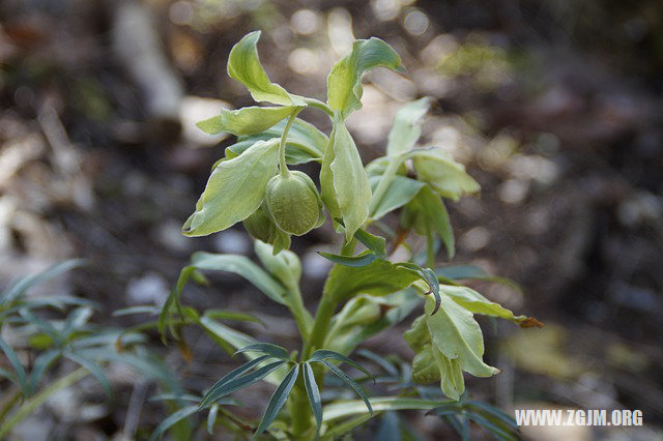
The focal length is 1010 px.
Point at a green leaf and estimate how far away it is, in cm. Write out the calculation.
Location: (345, 181)
Opposite edges: (337, 119), (351, 238)
Size in pixels = sqrt((351 - 337)^2 + (238 - 119)^2) = 120 px
Actual size: about 3.4 cm
Distance from the camera = focal length * actual size / size in pixels = 1010 * 3.4 / 120 = 28.6 cm
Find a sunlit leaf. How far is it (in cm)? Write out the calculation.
Location: (234, 189)
Opposite edges: (192, 235), (277, 141)
Size in pixels = sqrt((277 - 192)^2 + (235 - 141)^2) = 127 px
Actual size: about 3.6 cm
Distance from the camera = focal length * actual size / size in pixels = 1010 * 3.6 / 127 = 28.6 cm
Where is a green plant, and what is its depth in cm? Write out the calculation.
Location: (351, 271)
Opposite edges: (258, 32), (388, 420)
Size in pixels = sqrt((388 - 258)^2 + (420 - 32)^2) = 409 px
Actual size: about 12.5 cm
Distance from the camera = focal length * actual size / size in pixels = 1010 * 12.5 / 409 = 30.9 cm
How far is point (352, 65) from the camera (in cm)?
29.5
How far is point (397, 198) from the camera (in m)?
0.323
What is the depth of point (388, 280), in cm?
31.5
